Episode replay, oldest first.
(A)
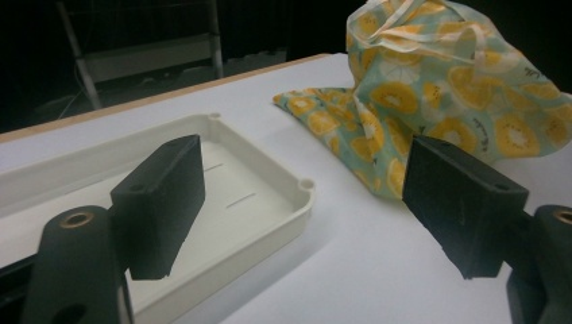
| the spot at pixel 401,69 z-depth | 283 mm. |
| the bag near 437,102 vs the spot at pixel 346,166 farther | The spot at pixel 346,166. |
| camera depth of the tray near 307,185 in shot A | 274 mm. |
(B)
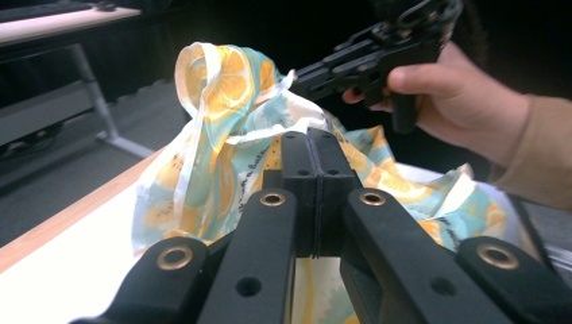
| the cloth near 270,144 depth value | 150 mm. |
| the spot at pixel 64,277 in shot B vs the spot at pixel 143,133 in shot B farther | The spot at pixel 143,133 in shot B. |
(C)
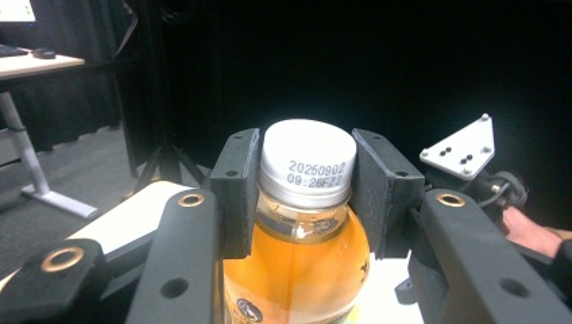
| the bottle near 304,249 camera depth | 96 mm. |
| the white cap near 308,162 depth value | 90 mm. |
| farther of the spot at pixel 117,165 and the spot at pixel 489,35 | The spot at pixel 117,165. |
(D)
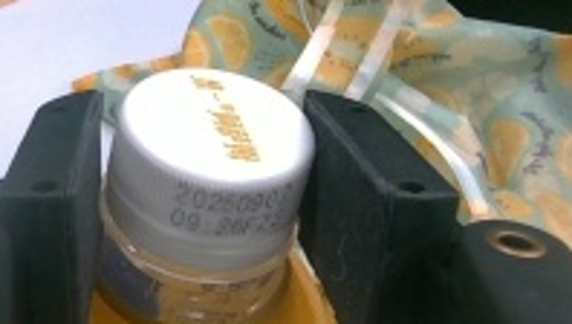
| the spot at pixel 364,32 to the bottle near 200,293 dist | 221 mm. |
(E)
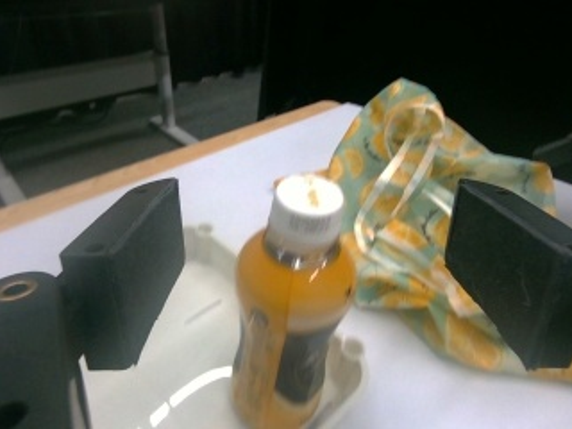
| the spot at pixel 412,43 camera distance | 1339 mm. |
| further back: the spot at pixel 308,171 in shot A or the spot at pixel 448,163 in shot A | The spot at pixel 308,171 in shot A. |
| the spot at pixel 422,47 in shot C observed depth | 897 mm. |
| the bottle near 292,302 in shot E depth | 174 mm. |
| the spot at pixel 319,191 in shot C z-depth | 92 mm. |
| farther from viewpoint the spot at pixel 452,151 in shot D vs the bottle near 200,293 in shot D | The spot at pixel 452,151 in shot D. |
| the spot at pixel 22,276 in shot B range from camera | 328 mm. |
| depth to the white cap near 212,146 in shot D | 92 mm. |
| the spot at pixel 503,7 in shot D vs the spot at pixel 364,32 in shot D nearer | The spot at pixel 364,32 in shot D. |
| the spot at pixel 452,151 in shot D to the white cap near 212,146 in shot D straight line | 211 mm. |
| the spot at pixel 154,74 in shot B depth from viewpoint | 2442 mm. |
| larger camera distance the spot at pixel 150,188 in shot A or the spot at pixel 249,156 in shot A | The spot at pixel 249,156 in shot A. |
